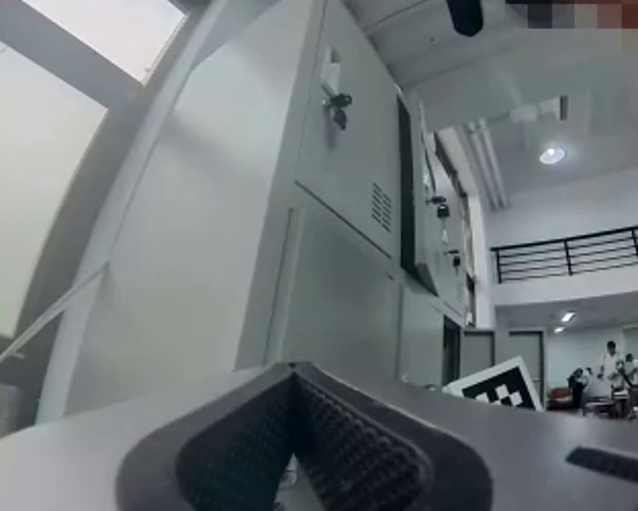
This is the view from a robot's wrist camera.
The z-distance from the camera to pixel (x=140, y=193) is 538 millimetres.
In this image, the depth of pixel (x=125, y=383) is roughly 330 millimetres.
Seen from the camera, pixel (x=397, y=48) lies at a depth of 1559 millimetres.
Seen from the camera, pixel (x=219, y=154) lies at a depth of 379 millimetres.
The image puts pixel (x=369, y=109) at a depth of 504 millimetres.
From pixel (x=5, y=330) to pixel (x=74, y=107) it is 659 millimetres.
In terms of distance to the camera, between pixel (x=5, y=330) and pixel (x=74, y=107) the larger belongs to pixel (x=74, y=107).
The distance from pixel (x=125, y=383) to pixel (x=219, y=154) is 316 millimetres.
